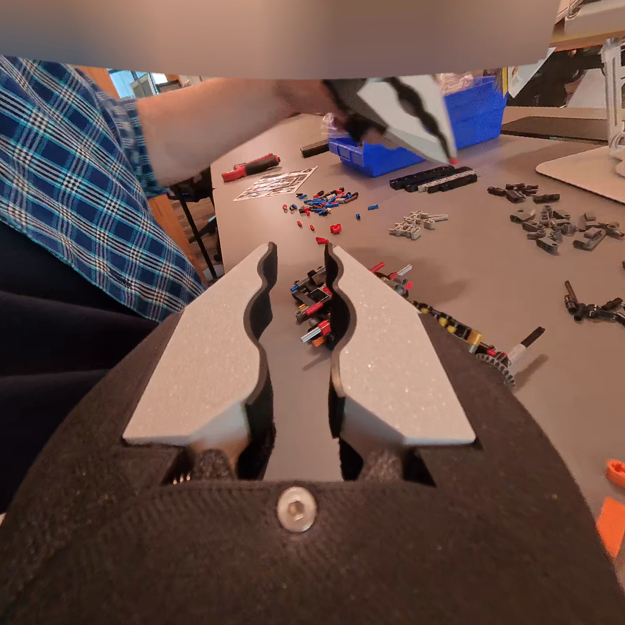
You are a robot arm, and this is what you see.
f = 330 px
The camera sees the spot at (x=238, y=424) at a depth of 7.0 centimeters.
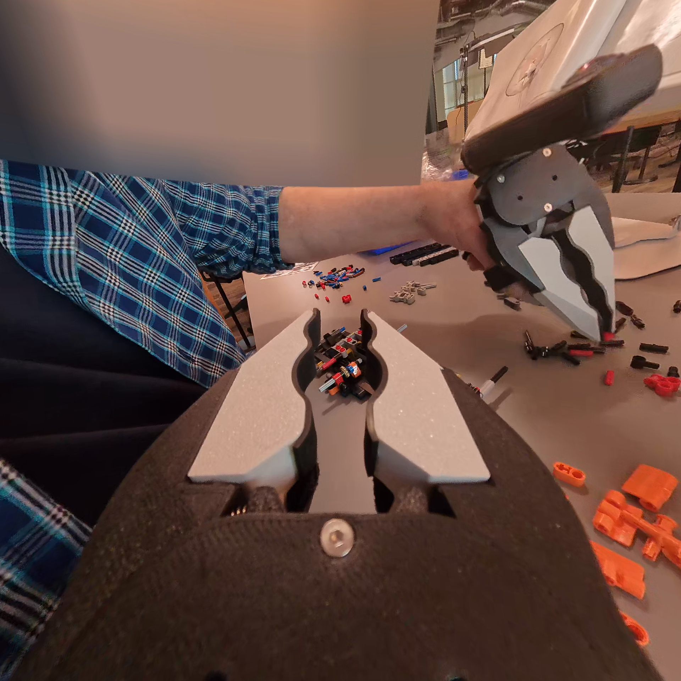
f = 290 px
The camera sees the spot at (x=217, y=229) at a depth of 32.0 centimeters.
